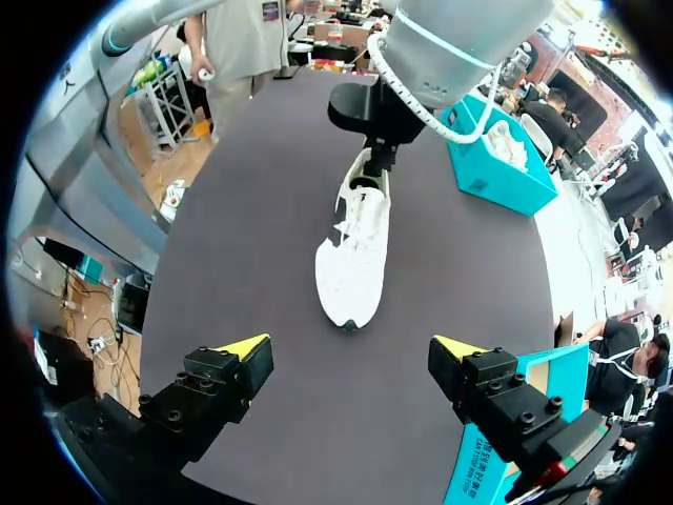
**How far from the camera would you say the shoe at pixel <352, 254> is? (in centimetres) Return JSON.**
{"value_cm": 31.8}

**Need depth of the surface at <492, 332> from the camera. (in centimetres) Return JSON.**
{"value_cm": 37.5}

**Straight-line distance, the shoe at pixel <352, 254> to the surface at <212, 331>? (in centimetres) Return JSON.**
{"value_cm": 26.7}

